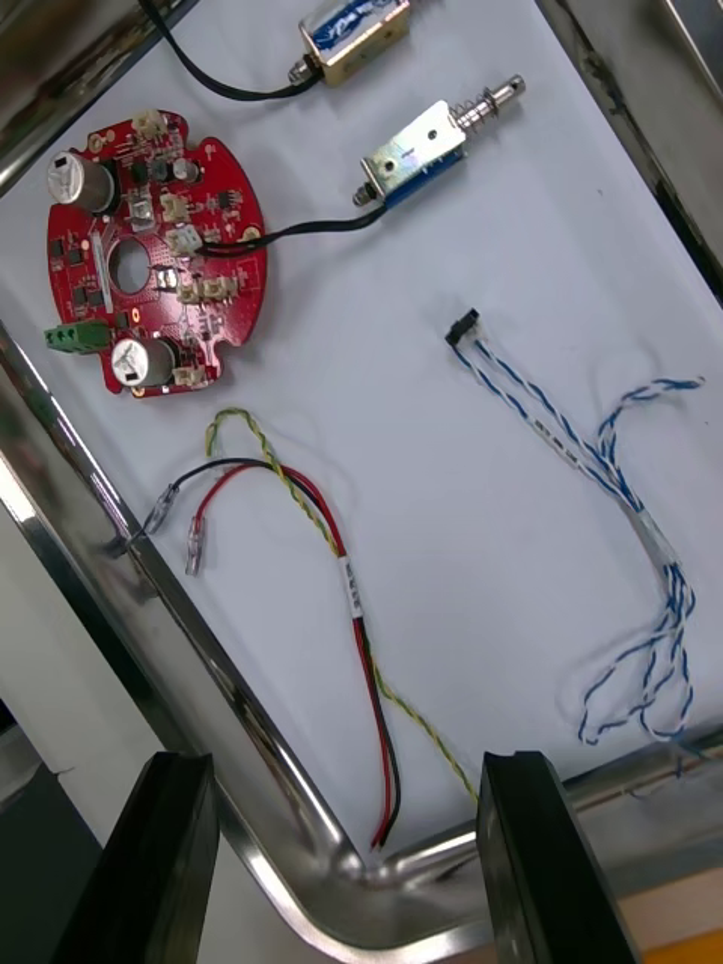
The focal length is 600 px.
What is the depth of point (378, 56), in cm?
18.6
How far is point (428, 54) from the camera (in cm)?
18.3
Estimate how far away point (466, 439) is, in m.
0.20
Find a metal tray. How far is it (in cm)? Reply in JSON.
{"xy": [67, 484], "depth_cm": 22.1}
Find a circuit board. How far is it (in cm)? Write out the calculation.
Location: (158, 186)
Opposite edges: (153, 395), (161, 112)
Size in pixels = sqrt((161 - 153)^2 + (395 - 112)^2) = 283 px
Physical size ≈ 9.2 cm
Distance from the camera = focal length * physical size / size in pixels = 600 * 9.2 / 283 = 19.5 cm
